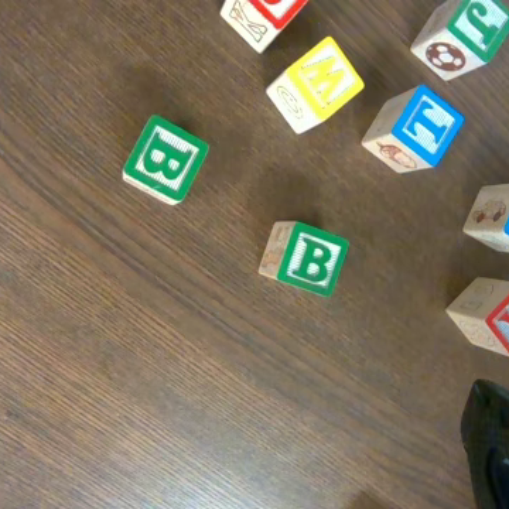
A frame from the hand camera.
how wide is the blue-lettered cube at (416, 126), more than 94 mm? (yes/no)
no
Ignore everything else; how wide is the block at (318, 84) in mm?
It measures about 40 mm.
